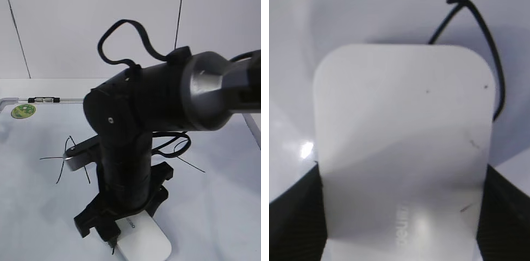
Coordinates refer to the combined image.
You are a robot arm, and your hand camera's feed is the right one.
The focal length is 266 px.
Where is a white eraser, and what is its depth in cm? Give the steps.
Position in the image: (402, 136)
Edges: (317, 152), (489, 152)
Size in pixels = 489 - 317 = 172 px
Actual size: about 6.3 cm
Distance = focal length * actual size / size in pixels = 266 * 6.3 / 172 = 9.7 cm
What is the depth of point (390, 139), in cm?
9.7
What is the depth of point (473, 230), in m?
0.104
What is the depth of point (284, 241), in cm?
7.1
